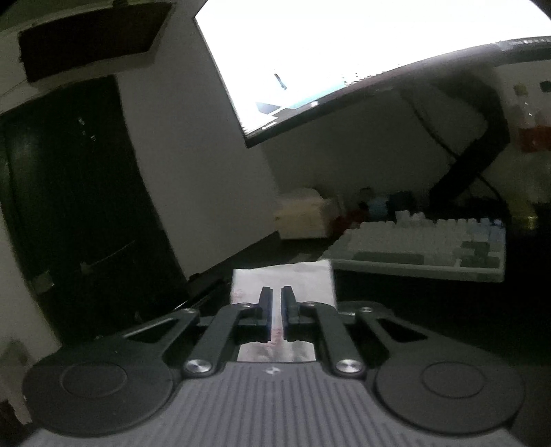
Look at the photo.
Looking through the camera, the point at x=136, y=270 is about 117.3 cm away.
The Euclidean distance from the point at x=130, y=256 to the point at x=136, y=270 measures 7.7 cm.
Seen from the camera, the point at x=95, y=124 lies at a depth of 102.5 cm.
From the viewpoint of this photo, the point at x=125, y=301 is 111.7 cm away.
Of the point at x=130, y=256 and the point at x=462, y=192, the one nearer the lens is the point at x=462, y=192.
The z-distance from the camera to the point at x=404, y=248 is 34.8 cm.
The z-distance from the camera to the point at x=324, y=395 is 4.5 cm.
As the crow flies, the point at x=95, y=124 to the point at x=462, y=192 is 152.0 cm.
